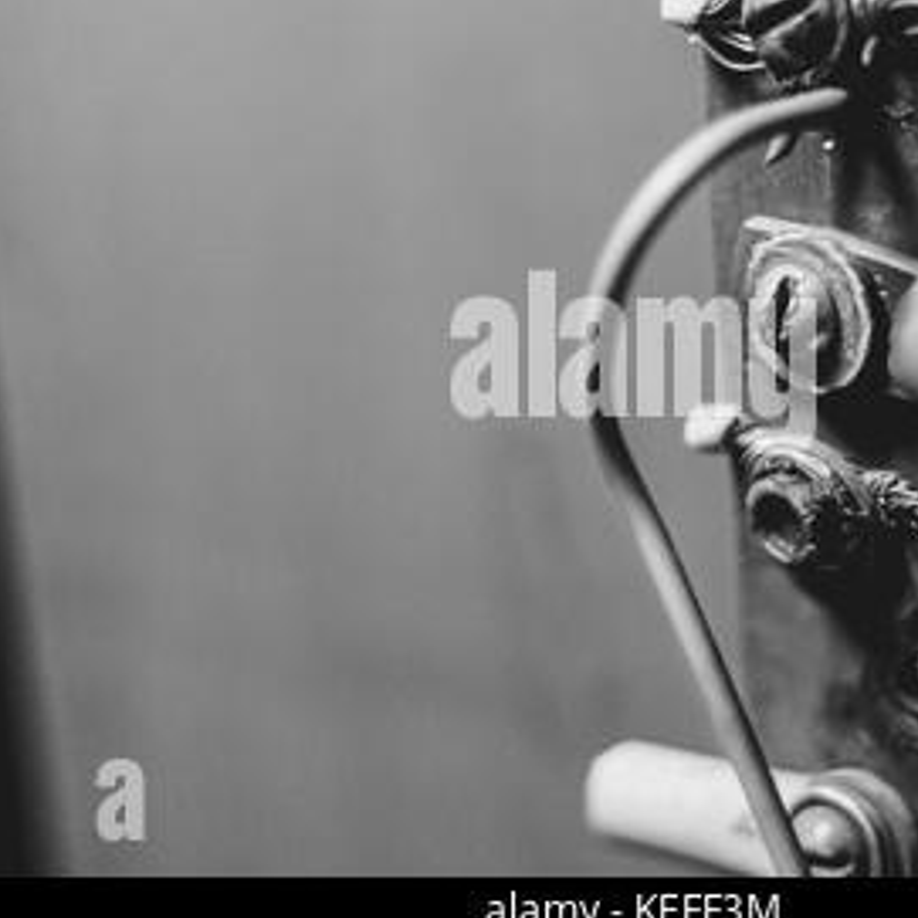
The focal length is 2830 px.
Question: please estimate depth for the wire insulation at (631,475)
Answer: Looks like 0.247 metres.

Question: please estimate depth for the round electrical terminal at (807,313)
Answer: Looks like 0.251 metres.

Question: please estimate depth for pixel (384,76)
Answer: Looks like 0.327 metres.

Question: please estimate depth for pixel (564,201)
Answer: Looks like 0.316 metres.

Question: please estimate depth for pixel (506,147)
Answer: Looks like 0.320 metres.

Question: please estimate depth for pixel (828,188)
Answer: Looks like 0.254 metres.

